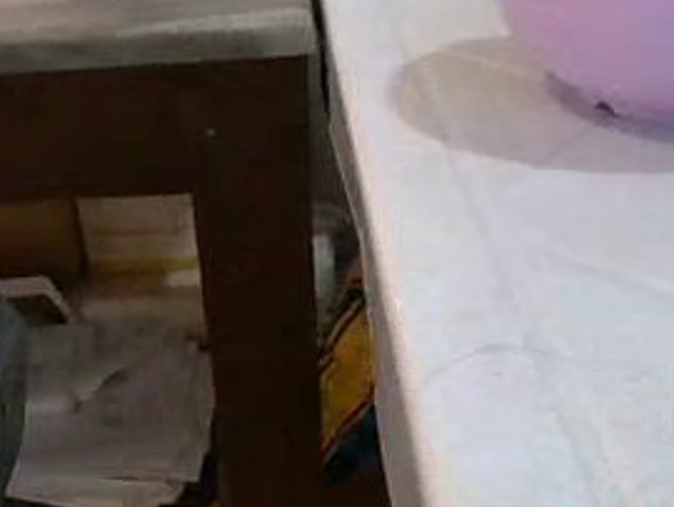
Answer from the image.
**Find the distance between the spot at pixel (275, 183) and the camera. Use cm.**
The depth is 50.6cm.

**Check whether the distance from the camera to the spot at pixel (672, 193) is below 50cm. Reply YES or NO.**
YES

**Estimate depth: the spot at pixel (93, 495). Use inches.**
About 34.7in.

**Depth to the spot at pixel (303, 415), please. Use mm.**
I'd say 603mm.

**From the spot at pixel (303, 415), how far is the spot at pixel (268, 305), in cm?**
Looks like 8.7cm.

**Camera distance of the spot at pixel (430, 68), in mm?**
The spot at pixel (430, 68) sits about 395mm away.

